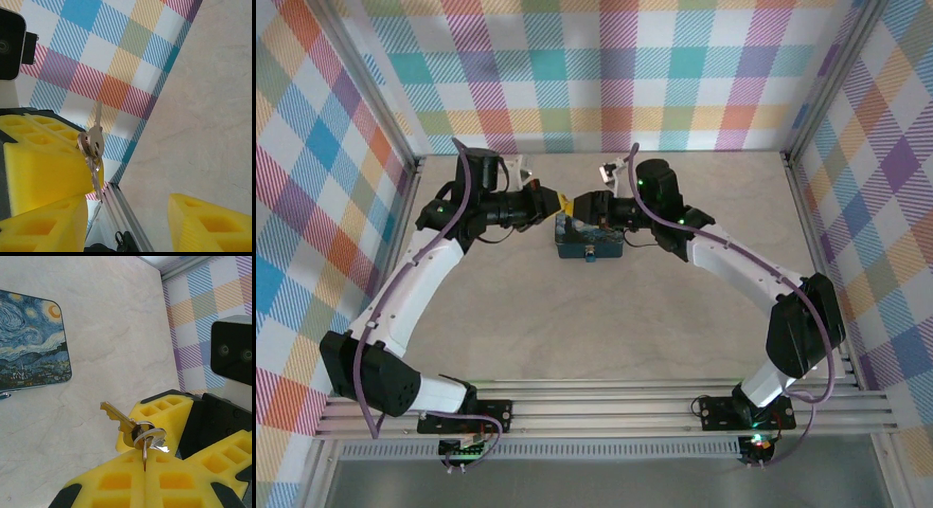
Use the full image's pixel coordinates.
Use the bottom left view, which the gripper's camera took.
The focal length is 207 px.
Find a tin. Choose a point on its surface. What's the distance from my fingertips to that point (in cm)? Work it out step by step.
Where the fingertips would meet: at (145, 460), depth: about 9.3 cm
Tin: at (20, 340), depth: about 27.2 cm
Forward = object depth - fingertip depth = 27.2 - 9.3 = 17.9 cm
Right of the fingertips: about -16.4 cm
Down from the fingertips: about -9.2 cm
Total distance = sqrt(forward^2 + right^2 + down^2) = sqrt(17.9^2 + (-16.4)^2 + (-9.2)^2) = 26.0 cm
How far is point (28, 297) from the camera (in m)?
0.287
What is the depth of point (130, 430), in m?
0.093
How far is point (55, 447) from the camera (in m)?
0.367
